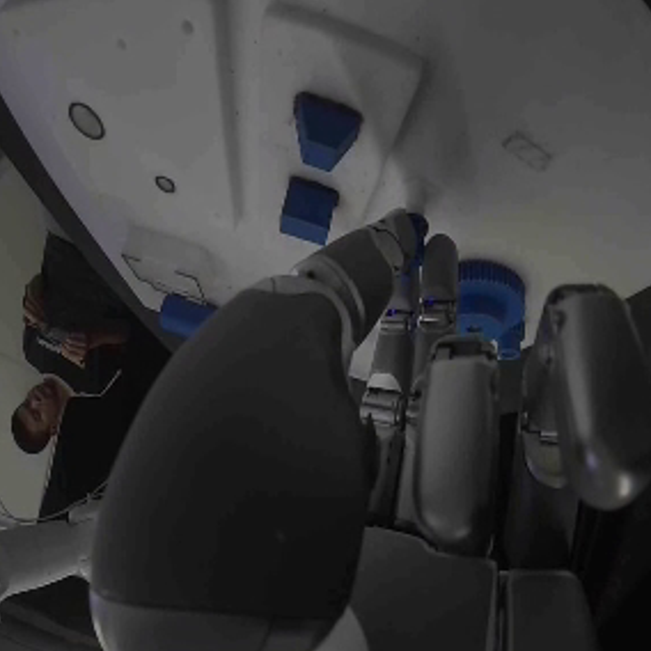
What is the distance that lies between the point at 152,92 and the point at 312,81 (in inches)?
2.68

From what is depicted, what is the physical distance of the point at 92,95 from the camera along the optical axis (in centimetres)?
10.4

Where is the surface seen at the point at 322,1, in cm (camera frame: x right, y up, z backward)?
(-0.1, 8.0, -7.6)

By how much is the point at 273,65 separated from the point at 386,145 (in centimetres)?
4.5

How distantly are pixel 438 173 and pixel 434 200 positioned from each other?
14mm

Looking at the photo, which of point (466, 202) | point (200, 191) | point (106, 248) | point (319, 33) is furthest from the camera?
point (106, 248)

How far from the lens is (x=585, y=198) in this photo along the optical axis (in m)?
0.099

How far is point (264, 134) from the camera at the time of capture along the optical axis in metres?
0.114

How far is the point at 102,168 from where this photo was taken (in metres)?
0.147

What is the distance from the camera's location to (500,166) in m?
0.106

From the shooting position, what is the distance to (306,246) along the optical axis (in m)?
0.177

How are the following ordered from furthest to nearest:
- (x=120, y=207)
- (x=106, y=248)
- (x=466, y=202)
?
(x=106, y=248), (x=120, y=207), (x=466, y=202)

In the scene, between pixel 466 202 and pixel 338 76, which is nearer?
pixel 338 76

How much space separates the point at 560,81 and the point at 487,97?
0.084ft

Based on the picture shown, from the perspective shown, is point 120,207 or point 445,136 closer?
point 445,136

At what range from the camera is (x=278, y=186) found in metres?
0.138

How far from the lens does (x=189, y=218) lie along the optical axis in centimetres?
19.0

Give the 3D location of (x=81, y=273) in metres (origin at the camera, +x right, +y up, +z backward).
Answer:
(-1.000, 0.181, -1.045)

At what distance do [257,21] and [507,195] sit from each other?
11.1 cm

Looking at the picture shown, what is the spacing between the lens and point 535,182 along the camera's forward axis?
10.5 centimetres

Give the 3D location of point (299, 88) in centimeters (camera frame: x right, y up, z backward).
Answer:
(-0.9, 6.5, -9.5)

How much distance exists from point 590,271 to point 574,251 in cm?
1.9

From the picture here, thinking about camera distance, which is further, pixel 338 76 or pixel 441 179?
pixel 441 179
